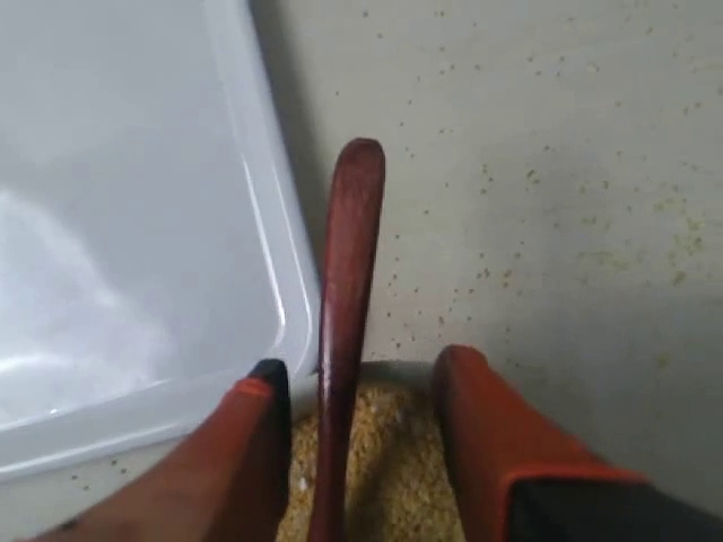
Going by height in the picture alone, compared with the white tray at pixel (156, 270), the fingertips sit lower.
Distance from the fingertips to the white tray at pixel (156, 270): 0.13 meters.
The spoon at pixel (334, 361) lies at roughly 0.11 meters from the camera.
